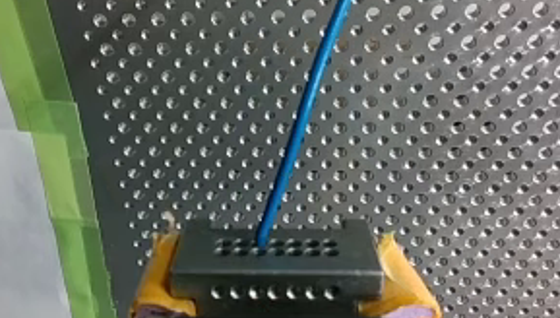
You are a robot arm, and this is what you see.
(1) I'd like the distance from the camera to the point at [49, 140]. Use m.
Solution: 0.443 m
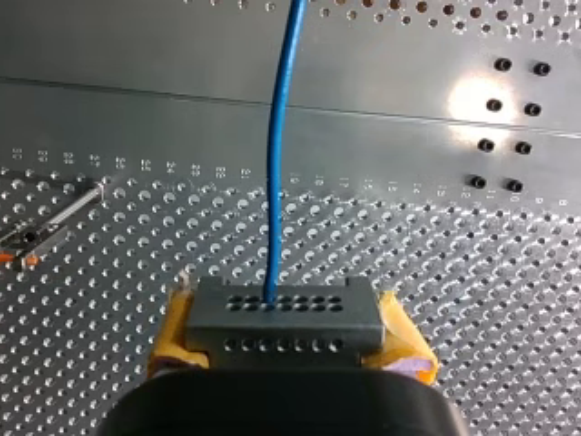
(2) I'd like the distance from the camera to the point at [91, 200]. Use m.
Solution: 0.437 m
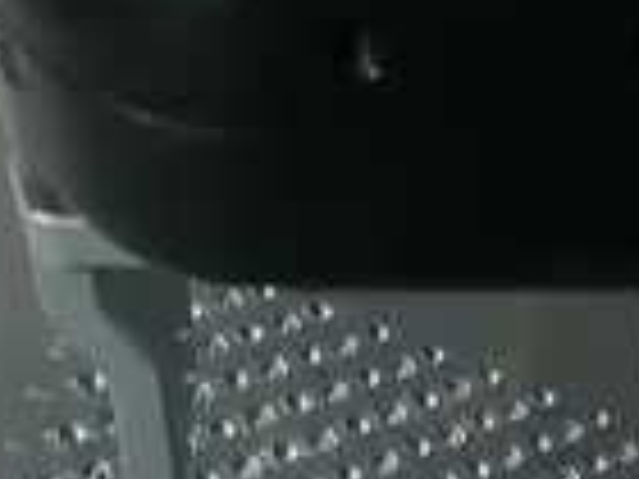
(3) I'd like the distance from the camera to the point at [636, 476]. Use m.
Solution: 0.445 m
